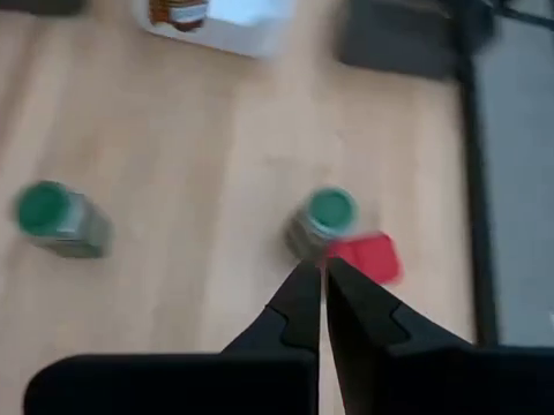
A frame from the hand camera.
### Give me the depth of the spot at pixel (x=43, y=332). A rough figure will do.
35 centimeters

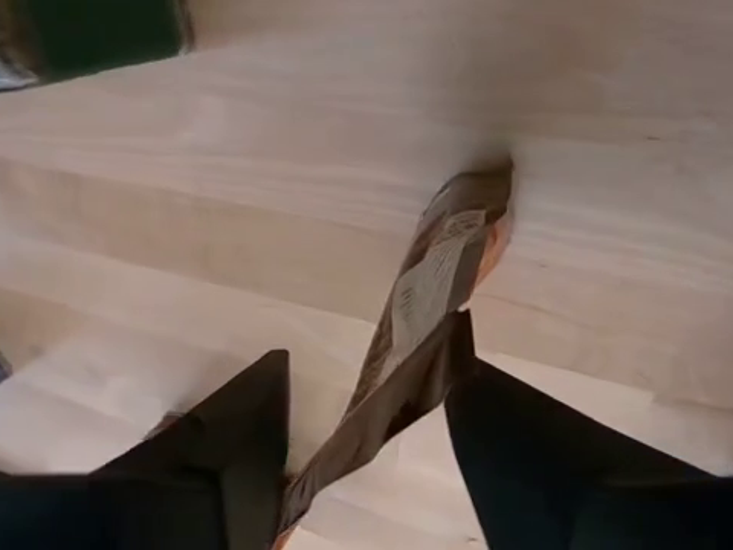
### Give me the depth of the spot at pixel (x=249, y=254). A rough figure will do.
23 centimeters

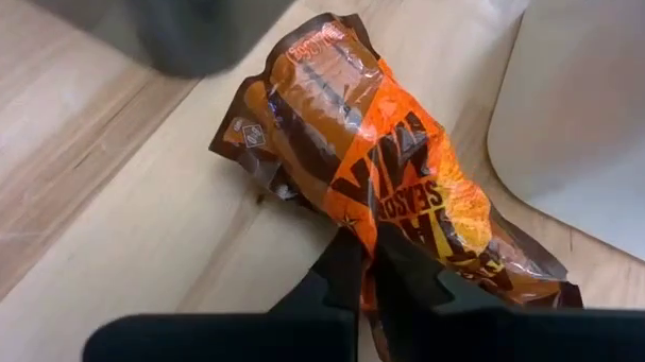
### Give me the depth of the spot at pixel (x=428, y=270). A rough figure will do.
7 centimeters

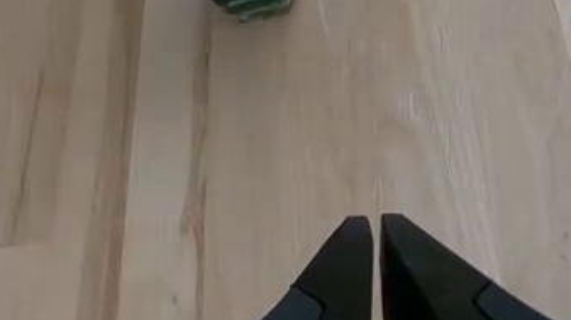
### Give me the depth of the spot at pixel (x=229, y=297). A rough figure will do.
27 centimeters

